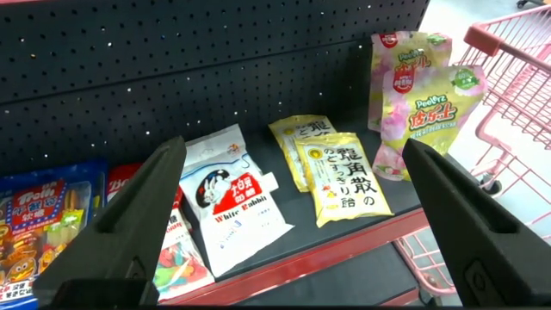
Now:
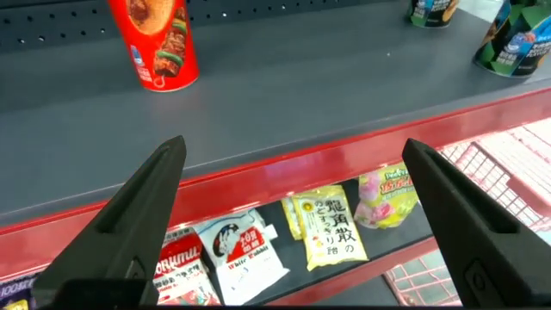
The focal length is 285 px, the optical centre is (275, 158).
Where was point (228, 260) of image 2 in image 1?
[215, 211]
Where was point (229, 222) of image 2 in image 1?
[217, 168]
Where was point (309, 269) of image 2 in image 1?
[319, 225]
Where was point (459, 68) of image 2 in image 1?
out of view
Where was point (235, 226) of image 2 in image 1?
[225, 173]
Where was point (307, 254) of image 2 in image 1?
[316, 207]
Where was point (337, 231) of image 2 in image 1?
[352, 180]
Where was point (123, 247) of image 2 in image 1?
on the gripper
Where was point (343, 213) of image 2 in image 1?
[359, 161]
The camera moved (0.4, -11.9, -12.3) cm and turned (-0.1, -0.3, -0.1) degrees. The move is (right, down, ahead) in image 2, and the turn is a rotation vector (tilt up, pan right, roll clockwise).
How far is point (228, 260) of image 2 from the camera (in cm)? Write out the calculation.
Match in image 1: (215, 211)
Lens distortion: small
Without the rotation = (215, 211) rotated by (0.1, 0.3, 0.1) degrees = (216, 210)
Disparity in y = 210 − 260 = -50 px
Pixels from centre = 210 − 158 = 52 px
Depth = (focal length × move down − pixels from centre × move ahead) ÷ disparity = (285 × (-11.9) − 52 × (-12.3)) ÷ (-50) = (-3391.5 − (-639.6)) ÷ (-50) = -2751.9 ÷ (-50) = 55.0 cm
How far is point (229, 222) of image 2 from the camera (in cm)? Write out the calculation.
Match in image 1: (217, 168)
Lens distortion: small
Without the rotation = (217, 168) rotated by (0.1, 0.3, 0.1) degrees = (219, 167)
Disparity in y = 167 − 222 = -55 px
Pixels from centre = 167 − 158 = 9 px
Depth = (focal length × move down − pixels from centre × move ahead) ÷ disparity = (285 × (-11.9) − 9 × (-12.3)) ÷ (-55) = (-3391.5 − (-110.7)) ÷ (-55) = -3280.8 ÷ (-55) = 59.7 cm
